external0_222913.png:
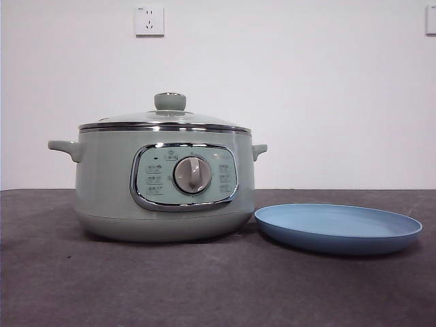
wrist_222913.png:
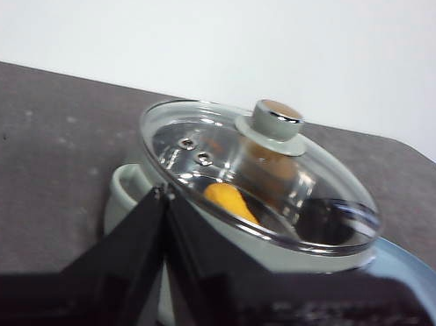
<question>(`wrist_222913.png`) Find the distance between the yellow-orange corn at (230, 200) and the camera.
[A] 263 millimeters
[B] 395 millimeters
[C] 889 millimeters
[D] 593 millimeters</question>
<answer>[B]</answer>
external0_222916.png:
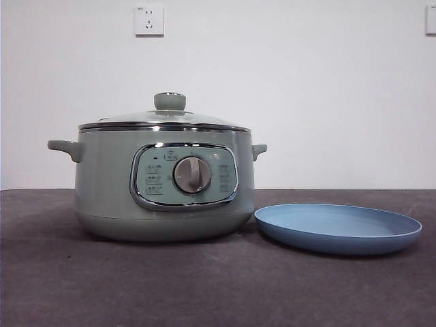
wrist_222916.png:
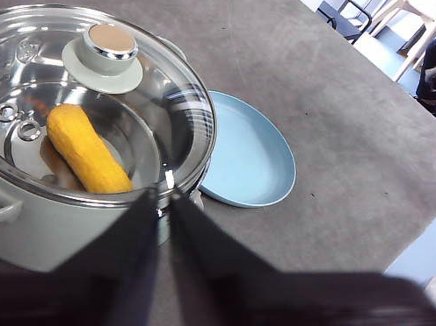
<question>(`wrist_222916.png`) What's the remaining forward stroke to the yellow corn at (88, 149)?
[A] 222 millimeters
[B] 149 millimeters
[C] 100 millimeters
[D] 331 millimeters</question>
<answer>[A]</answer>
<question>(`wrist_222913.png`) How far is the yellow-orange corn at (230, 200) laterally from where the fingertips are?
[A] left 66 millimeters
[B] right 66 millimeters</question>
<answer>[B]</answer>
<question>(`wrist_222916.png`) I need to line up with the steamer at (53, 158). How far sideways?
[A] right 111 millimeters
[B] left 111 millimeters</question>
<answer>[B]</answer>
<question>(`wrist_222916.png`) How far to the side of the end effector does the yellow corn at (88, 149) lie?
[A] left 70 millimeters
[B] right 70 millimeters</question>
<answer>[A]</answer>
